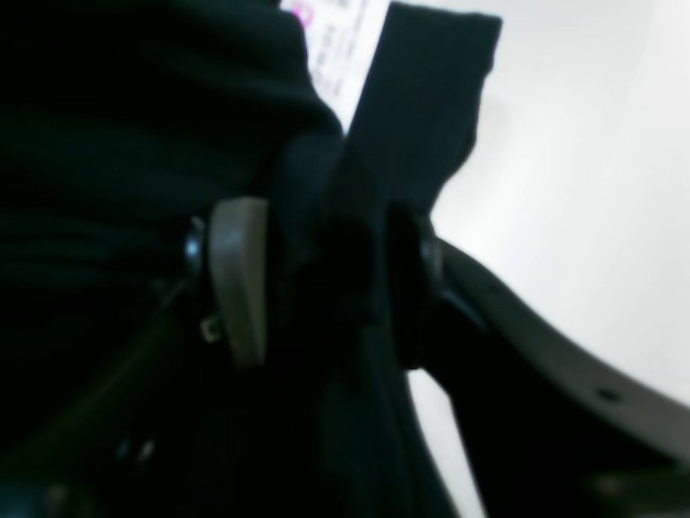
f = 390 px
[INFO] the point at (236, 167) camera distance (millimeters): 119
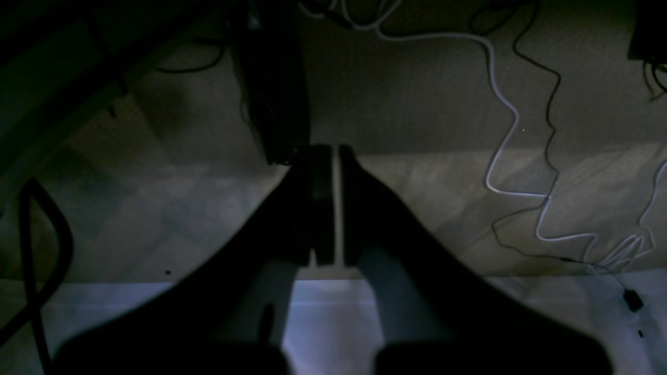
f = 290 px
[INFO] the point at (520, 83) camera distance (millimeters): 533
